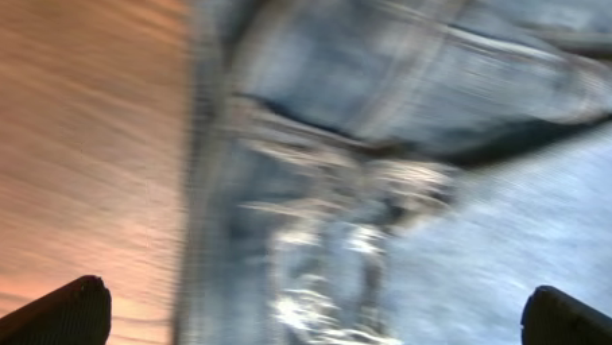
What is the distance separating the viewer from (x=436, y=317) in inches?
9.50

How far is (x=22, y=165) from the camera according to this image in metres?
0.180

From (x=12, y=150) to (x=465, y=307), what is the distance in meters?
0.229

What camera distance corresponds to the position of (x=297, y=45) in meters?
0.167

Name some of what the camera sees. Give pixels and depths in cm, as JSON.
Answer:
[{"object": "hem", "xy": [332, 239], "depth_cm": 21.1}]

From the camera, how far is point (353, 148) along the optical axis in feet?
0.624

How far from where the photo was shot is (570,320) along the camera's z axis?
79mm

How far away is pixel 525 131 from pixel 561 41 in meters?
0.041

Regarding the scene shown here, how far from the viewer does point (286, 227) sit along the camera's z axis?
0.206 m

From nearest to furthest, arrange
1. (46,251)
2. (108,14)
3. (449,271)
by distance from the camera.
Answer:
(108,14) → (46,251) → (449,271)

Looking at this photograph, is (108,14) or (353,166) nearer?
(108,14)

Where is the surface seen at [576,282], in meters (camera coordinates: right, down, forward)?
(0.150, 0.061, 0.239)

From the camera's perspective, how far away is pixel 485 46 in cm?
17.4

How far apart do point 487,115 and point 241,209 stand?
11.6 cm

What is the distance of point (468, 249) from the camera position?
0.728ft

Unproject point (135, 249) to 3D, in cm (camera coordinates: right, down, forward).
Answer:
(-7.8, 3.5, 20.4)

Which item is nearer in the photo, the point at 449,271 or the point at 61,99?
the point at 61,99

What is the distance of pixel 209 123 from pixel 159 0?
0.163 ft
